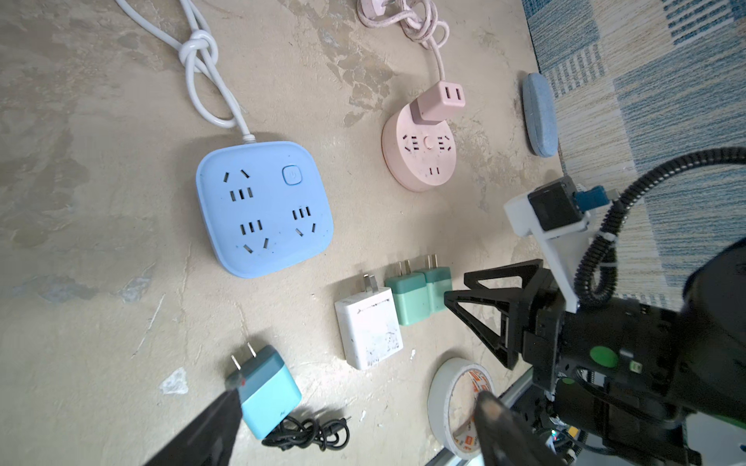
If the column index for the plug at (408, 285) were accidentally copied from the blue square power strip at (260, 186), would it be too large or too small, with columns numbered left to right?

Too small

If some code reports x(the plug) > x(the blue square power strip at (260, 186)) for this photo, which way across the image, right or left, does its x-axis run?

Right

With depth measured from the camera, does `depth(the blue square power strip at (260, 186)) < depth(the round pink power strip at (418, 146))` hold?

Yes

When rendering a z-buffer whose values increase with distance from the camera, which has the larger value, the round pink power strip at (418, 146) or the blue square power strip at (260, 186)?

The round pink power strip

